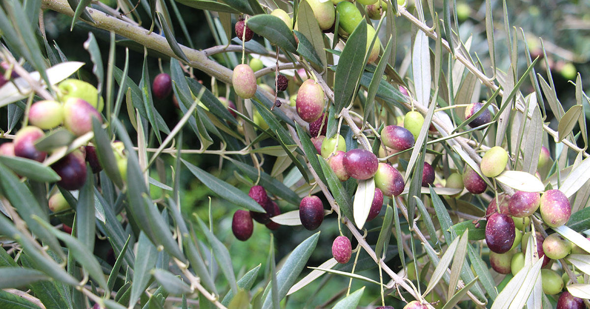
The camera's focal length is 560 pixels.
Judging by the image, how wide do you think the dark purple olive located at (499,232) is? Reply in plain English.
Probably around 0.016 meters.

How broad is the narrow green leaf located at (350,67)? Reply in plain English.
Roughly 0.013 meters.

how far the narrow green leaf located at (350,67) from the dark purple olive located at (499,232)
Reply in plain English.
roughly 0.120 meters

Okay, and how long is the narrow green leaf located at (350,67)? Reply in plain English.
Estimated 0.048 meters.

